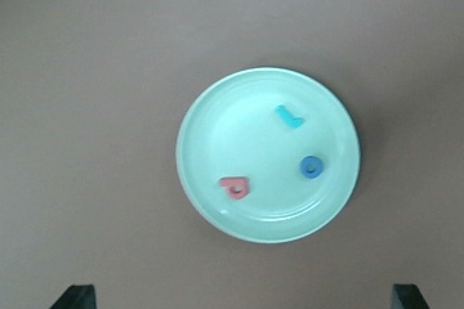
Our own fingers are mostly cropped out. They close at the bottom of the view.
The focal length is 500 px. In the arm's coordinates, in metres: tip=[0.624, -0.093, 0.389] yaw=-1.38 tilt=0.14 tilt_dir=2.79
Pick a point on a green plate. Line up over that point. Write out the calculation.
Green plate: at (268, 143)
Going straight down, the gripper lands at: (292, 92)
Error right in the image: about -0.028 m
Error up in the image: about -0.059 m
Image right, in the arm's axes = (cos(yaw), sin(yaw)) = (cos(-1.38), sin(-1.38)) = (0.190, -0.982)
Image up, in the arm's axes = (-sin(yaw), cos(yaw)) = (0.982, 0.190)
Move = error right * image right + error up * image up = -0.028 * (0.190, -0.982) + (-0.059) * (0.982, 0.190) = (-0.063, 0.016) m
New position = tip + move = (0.624, -0.093) + (-0.063, 0.016) = (0.561, -0.077) m
Distance to move = sqrt((-0.063)^2 + 0.016^2) = 0.065 m
Lined up before the move (within 0.02 m)? 0.065 >= 0.02, so no
